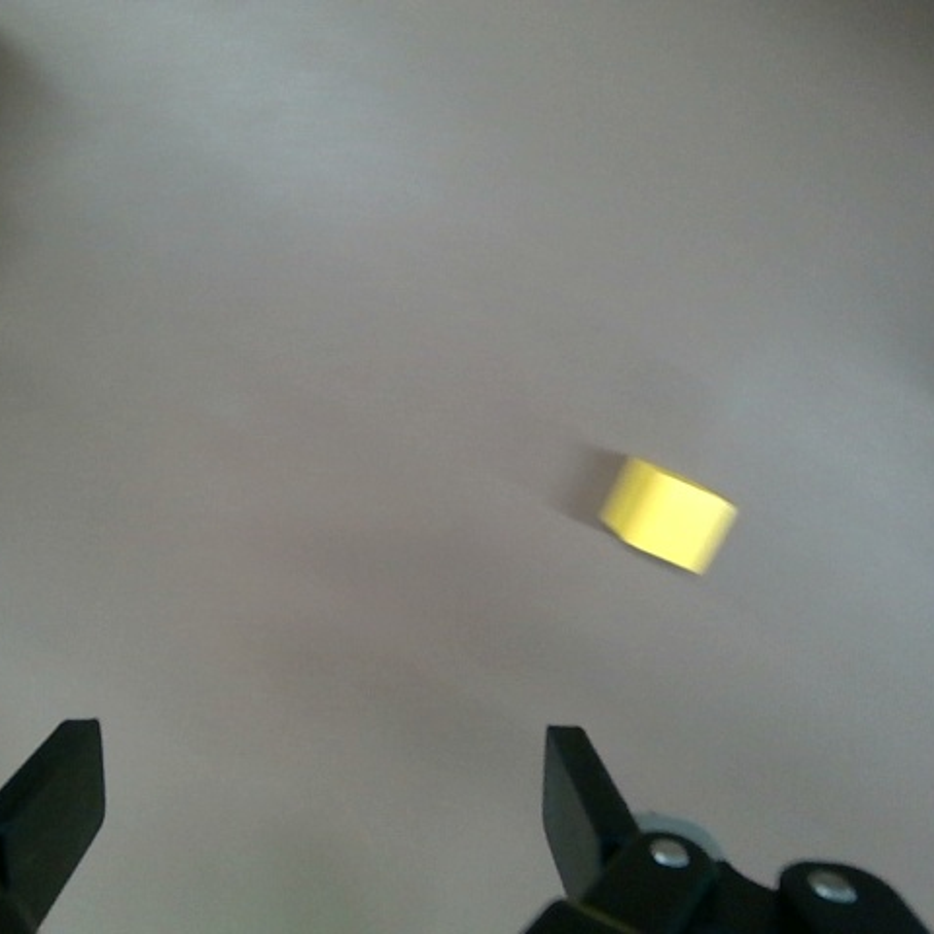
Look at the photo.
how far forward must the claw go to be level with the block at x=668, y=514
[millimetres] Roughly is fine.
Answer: 299 millimeters.
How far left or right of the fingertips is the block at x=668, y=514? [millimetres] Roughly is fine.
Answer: 191 millimeters to the right.
